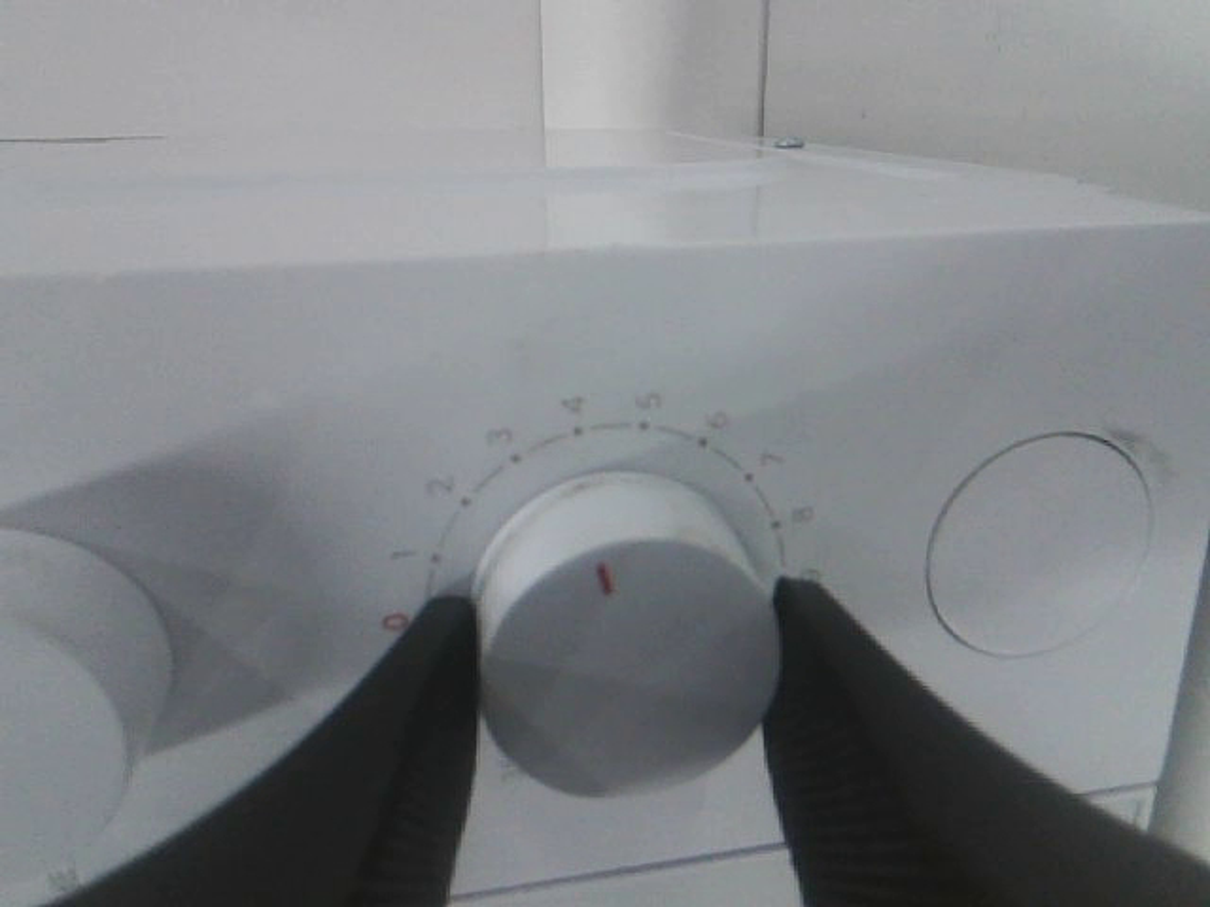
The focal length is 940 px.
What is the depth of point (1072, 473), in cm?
13.0
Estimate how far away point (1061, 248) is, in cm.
12.1
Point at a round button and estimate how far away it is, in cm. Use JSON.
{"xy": [1040, 545], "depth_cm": 13.3}
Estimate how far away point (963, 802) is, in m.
0.075
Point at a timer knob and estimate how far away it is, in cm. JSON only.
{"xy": [624, 662], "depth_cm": 10.7}
